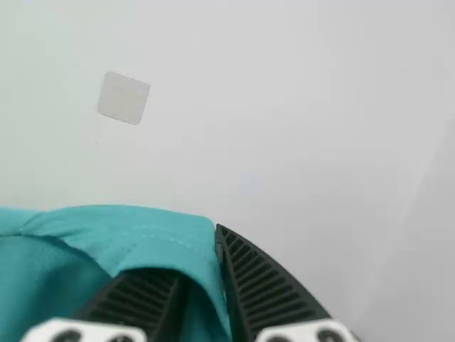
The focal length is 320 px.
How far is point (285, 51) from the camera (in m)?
0.459
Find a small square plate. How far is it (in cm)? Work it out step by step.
Pixel: (124, 97)
Endpoints: (115, 119), (129, 77)
Apparent size = √((129 - 115)² + (119 - 77)²) = 44 px
Actual size ≈ 5.9 cm
Depth = focal length · actual size / apparent size = 320 · 5.9 / 44 = 42.9 cm
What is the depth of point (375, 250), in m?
0.617
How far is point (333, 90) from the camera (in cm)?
49.1
